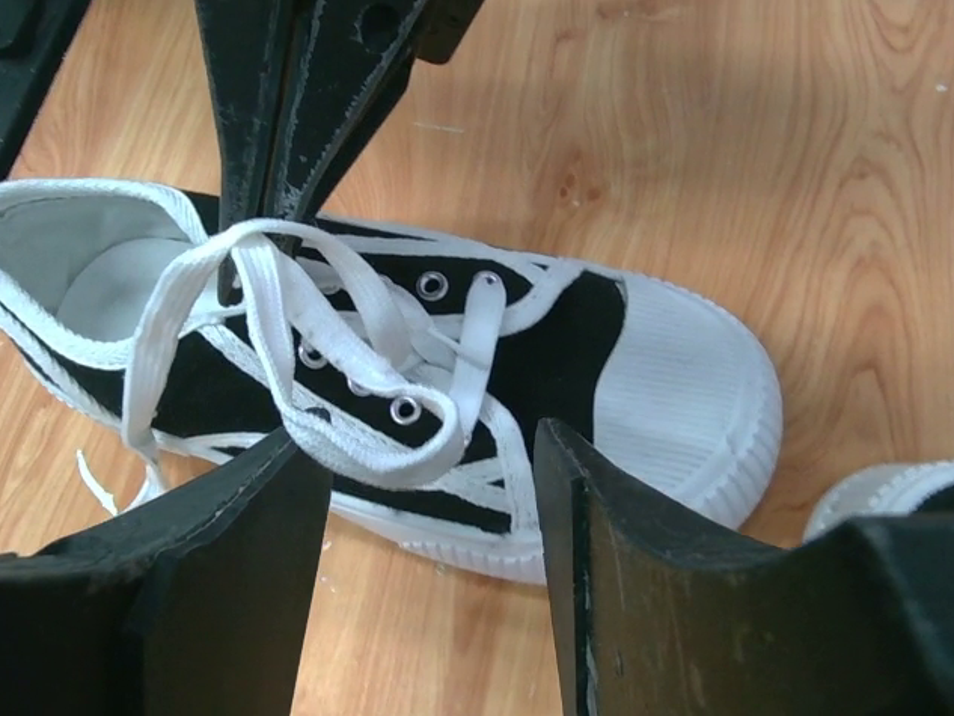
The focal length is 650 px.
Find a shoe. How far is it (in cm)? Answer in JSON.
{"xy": [413, 339], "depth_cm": 17.8}
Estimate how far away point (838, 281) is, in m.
0.21
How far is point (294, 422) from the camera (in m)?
0.13
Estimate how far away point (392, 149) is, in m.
0.27
